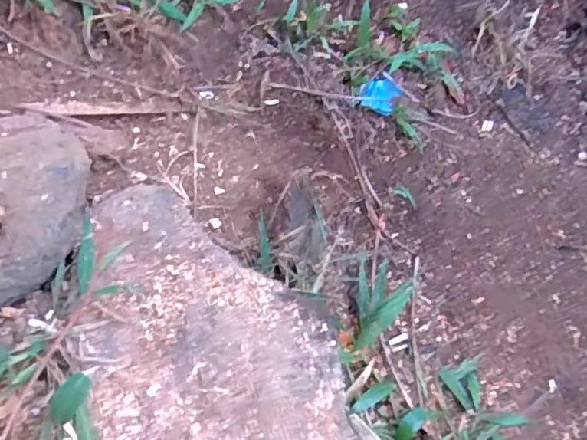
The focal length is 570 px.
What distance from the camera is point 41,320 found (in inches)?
19.73

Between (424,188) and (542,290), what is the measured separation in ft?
0.77

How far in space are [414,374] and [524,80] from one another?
713 mm

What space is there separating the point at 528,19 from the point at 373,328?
2.925 ft

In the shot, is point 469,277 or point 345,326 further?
point 469,277

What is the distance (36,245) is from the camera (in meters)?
0.48

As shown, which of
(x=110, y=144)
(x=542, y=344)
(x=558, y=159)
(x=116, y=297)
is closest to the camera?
(x=116, y=297)

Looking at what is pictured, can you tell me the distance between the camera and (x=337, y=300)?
0.72 metres

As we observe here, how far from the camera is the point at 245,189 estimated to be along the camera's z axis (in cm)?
69.9

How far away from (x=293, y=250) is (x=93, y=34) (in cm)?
37.6

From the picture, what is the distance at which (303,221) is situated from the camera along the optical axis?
0.72 meters

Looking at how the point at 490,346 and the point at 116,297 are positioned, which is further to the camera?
the point at 490,346

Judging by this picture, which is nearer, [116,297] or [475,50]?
[116,297]

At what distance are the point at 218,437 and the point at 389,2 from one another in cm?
89.2

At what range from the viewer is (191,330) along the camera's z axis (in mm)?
498

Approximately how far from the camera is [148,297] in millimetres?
510

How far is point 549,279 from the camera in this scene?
2.920ft

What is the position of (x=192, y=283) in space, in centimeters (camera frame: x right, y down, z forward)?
(-9.2, 5.8, 52.2)

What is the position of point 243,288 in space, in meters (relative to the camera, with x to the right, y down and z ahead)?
(-0.046, 0.063, 0.527)

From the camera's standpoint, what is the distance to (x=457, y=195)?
907 millimetres

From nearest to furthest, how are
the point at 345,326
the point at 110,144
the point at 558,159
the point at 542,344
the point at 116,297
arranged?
the point at 116,297, the point at 110,144, the point at 345,326, the point at 542,344, the point at 558,159

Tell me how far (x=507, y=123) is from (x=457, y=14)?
0.849ft

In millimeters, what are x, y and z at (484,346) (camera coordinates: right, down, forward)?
(253, 167, 761)
